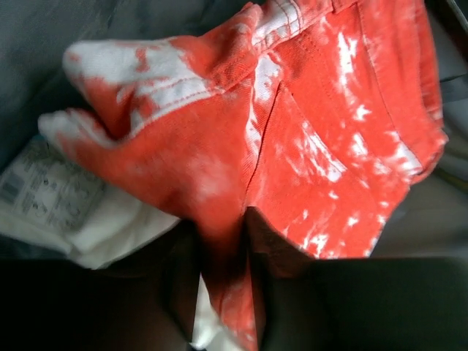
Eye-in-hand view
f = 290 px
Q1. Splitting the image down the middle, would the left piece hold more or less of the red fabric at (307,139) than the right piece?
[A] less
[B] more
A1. [A] less

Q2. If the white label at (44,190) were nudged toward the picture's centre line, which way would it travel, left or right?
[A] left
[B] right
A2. [B] right

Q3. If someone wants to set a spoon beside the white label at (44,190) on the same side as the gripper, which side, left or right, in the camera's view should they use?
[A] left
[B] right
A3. [B] right

